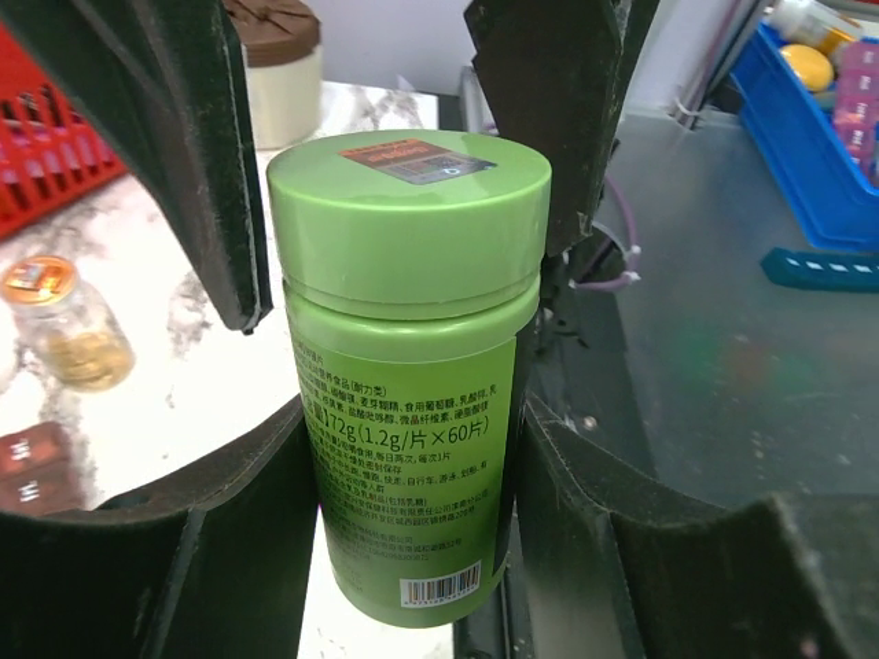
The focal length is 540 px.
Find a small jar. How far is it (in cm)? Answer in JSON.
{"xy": [62, 330], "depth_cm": 31.7}
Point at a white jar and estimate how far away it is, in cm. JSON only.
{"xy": [275, 69], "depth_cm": 48.1}
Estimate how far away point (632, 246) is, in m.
0.542
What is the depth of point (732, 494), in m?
0.403
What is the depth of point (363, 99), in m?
0.620
